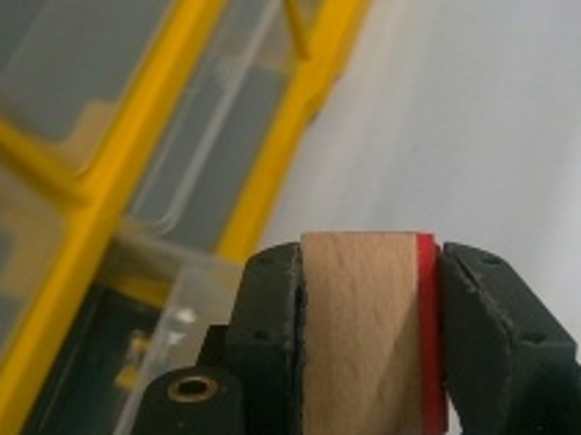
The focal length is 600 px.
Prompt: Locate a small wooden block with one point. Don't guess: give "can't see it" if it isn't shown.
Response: (362,334)

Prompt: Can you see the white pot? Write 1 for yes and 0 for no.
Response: 0

